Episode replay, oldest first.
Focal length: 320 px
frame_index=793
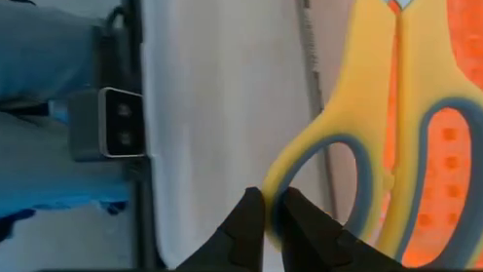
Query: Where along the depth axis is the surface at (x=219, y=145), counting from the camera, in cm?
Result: About 22.5 cm
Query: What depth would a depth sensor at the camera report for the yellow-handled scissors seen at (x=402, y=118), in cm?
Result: About 9.1 cm
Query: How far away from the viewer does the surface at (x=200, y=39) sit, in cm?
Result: About 22.9 cm
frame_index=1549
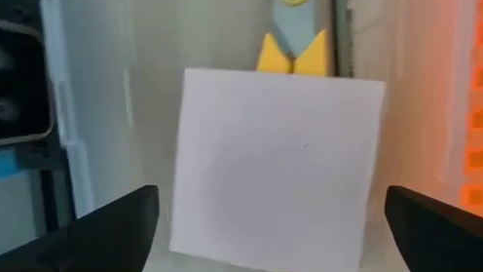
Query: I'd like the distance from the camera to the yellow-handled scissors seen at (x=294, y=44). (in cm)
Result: About 12.7 cm
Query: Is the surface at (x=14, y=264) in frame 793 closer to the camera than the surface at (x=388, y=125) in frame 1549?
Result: No
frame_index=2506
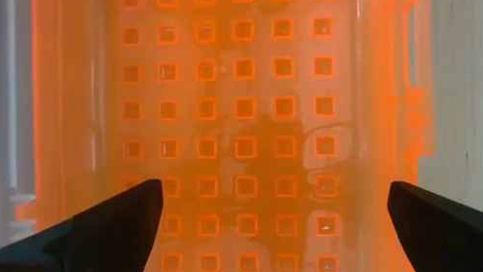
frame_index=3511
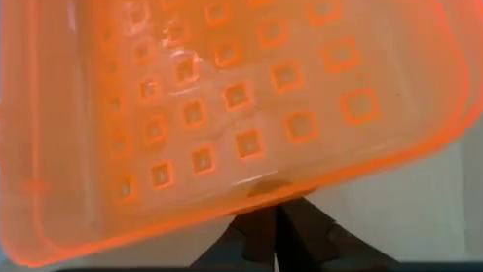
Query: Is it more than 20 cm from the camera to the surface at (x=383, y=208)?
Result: No
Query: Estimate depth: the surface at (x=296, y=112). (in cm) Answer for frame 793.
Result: About 21.1 cm
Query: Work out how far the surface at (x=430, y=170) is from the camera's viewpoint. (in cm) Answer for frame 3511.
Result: About 11.5 cm
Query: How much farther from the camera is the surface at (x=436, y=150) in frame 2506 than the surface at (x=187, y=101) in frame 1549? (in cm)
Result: 4.3 cm
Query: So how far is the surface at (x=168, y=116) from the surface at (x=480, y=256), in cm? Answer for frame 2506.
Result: About 11.7 cm
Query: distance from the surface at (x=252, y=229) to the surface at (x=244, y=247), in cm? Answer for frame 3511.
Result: About 0.9 cm
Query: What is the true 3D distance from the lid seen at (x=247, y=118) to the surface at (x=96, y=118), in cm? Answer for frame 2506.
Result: About 6.7 cm
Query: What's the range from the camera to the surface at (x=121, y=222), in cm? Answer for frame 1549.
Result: About 7.9 cm
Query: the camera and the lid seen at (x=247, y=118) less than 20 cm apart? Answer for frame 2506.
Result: Yes
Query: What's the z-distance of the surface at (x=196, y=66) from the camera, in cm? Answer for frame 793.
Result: About 22.9 cm
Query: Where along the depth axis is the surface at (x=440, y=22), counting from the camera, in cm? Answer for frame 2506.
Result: About 14.6 cm
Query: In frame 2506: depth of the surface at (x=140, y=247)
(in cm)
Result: About 9.5 cm
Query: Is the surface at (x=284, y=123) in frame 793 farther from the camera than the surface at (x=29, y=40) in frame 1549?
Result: Yes
